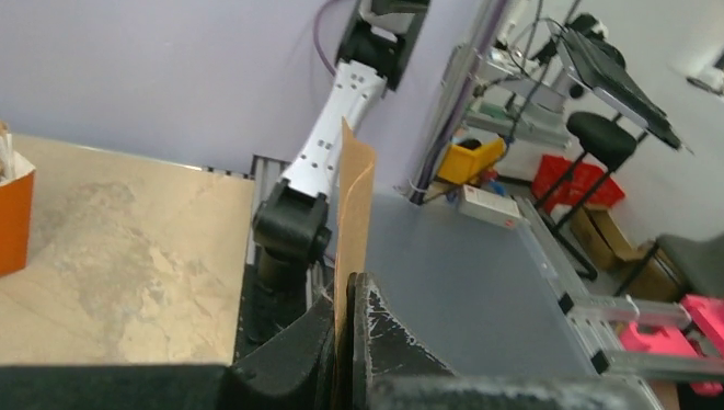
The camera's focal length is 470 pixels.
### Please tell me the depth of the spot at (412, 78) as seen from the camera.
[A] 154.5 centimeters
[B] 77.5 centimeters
[B] 77.5 centimeters

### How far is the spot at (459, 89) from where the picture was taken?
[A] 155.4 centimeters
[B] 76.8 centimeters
[B] 76.8 centimeters

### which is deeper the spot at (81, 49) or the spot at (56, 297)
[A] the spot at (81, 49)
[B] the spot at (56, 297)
[A] the spot at (81, 49)

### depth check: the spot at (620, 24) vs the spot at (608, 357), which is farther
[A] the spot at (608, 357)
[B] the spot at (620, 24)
[B] the spot at (620, 24)

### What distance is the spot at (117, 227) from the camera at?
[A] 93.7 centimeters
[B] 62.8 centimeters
[B] 62.8 centimeters

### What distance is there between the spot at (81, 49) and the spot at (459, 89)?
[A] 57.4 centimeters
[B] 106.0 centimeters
[A] 57.4 centimeters

